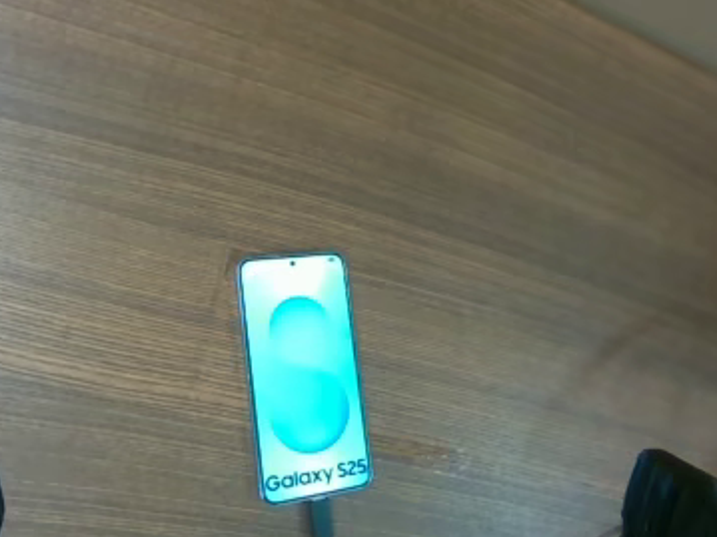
Checking point (208, 48) against point (562, 254), the farther from the camera turns out to be point (562, 254).
The camera is separated from point (346, 112) by 0.44 metres.
Point (534, 190) is at a depth of 0.49 metres.
